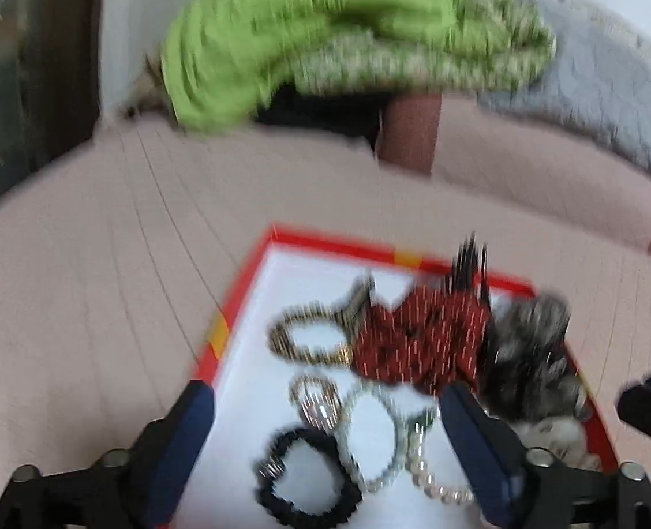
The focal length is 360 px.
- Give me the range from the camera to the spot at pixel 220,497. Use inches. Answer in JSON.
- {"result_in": 5.4}
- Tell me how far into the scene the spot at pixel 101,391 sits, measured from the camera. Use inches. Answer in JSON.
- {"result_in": 6.9}
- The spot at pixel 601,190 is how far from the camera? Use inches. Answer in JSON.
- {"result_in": 23.5}
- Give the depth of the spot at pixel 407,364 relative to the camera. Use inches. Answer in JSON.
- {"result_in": 7.9}
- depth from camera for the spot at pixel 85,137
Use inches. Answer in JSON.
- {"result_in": 33.4}
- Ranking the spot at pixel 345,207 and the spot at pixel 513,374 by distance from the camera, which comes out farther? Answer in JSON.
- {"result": "spot at pixel 345,207"}
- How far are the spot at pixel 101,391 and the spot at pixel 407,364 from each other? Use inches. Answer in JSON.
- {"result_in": 7.4}
